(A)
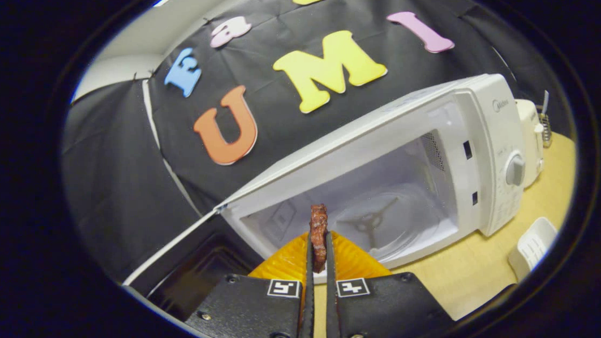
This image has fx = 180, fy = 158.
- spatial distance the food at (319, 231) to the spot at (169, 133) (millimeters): 1004
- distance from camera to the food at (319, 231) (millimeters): 136
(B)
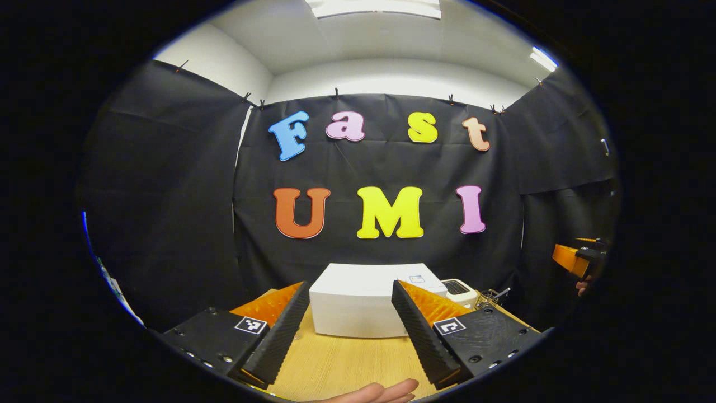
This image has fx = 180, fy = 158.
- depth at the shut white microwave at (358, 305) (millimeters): 393
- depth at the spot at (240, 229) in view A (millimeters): 236
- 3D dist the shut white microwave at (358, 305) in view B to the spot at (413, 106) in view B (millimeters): 1140
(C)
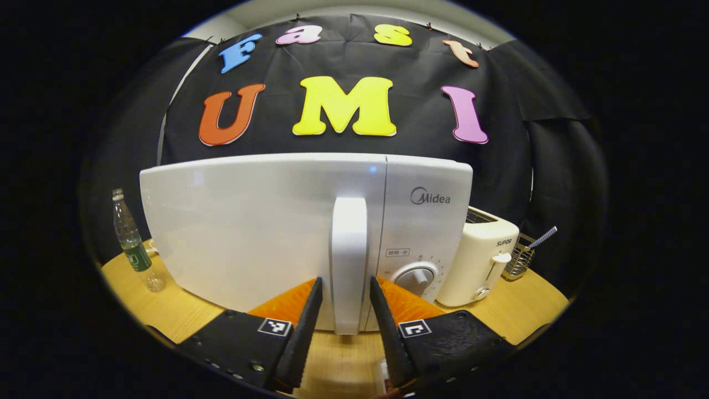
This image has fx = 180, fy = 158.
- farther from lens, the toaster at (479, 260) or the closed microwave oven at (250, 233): toaster
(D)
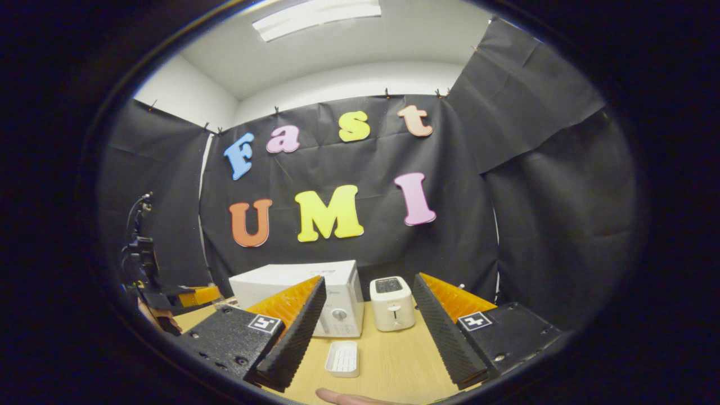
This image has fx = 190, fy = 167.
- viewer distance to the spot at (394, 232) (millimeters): 915
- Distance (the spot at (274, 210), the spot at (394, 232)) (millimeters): 689
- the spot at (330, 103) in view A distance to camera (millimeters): 552
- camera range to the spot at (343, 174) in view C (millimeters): 118
